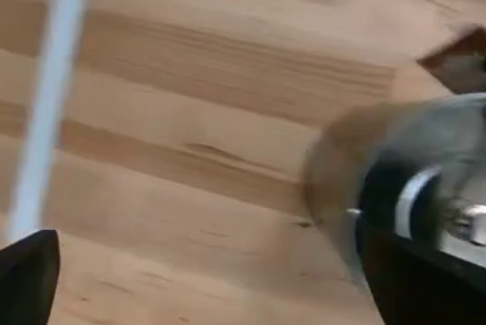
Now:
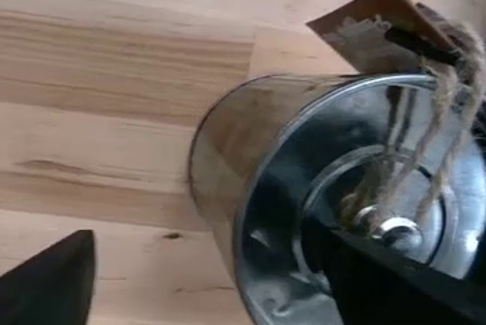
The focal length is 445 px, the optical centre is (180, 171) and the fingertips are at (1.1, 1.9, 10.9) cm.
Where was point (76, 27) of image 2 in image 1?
[248, 43]
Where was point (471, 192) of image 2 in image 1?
out of view
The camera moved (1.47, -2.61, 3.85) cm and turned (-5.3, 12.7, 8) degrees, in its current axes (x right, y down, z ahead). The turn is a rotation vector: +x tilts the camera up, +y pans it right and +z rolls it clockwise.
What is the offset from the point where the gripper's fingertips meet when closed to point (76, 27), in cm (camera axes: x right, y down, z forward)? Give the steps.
Same point in image 1: (248, 43)
Lens distortion: small
With the camera's turn undone = (248, 43) rotated by (5.3, -12.7, -8) degrees = (128, -4)
Parallax in x = 128 - 76 = 52 px
Pixels from centre = 128 - 180 = -52 px
Depth = (focal length * move right - pixels from centre * move ahead) / parallax = (445 * 1.47 - (-52) * 3.85) / 52 = (654.15 - (-200.2)) / 52 = 854.35 / 52 = 16.4 cm
Right of the camera = (x - centre x) * depth / focal length = (76 - 180) * 16.4 / 445 = -3.8 cm
Down from the camera = (y - centre y) * depth / focal length = (27 - 171) * 16.4 / 445 = -5.3 cm
Offset = (right, down, depth) - fingertips = (-3.8, -5.3, 16.4) - (1.1, 1.9, 10.9) = (-4.9, -7.2, 5.5) cm
Between the fingers? no
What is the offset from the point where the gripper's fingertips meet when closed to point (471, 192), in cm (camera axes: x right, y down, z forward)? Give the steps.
Same point in image 1: out of view, so can't triangulate
Estimated depth: about 11.5 cm
Right of the camera = (x - centre x) * depth / focal length = (471 - 180) * 11.5 / 445 = 7.5 cm
Down from the camera = (y - centre y) * depth / focal length = (192 - 171) * 11.5 / 445 = 0.5 cm
Offset = (right, down, depth) - fingertips = (7.5, 0.5, 11.5) - (1.1, 1.9, 10.9) = (6.4, -1.4, 0.6) cm
Between the fingers? no
